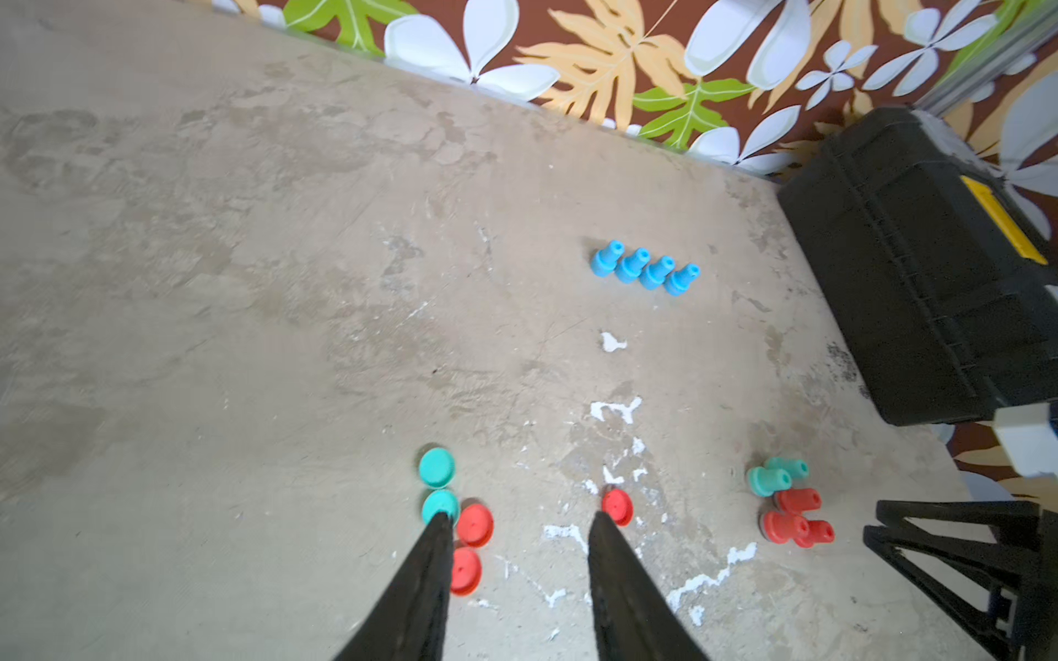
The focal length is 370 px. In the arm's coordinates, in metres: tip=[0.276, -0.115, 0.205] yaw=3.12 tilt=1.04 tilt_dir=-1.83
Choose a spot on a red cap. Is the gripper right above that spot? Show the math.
Red cap: at (475, 519)
Going straight down, the gripper lands at: (419, 546)
Gap right in the image ≈ 0.037 m
Gap up in the image ≈ 0.016 m
Image right, in the arm's axes = (cos(yaw), sin(yaw)) = (cos(3.12), sin(3.12)) = (-1.000, 0.022)
Image up, in the arm's axes = (-sin(yaw), cos(yaw)) = (-0.022, -1.000)
Move = gap right × image right + gap up × image up = 0.037 × (-1.000, 0.022) + 0.016 × (-0.022, -1.000) = (-0.037, -0.015) m
Goal = tip + move = (0.276, -0.115) + (-0.037, -0.015) = (0.239, -0.130) m
Length of the move = √((-0.037)² + (-0.015)²) = 0.040 m
Lined up (within 0.02 m)? 0.040 ≥ 0.02, so no
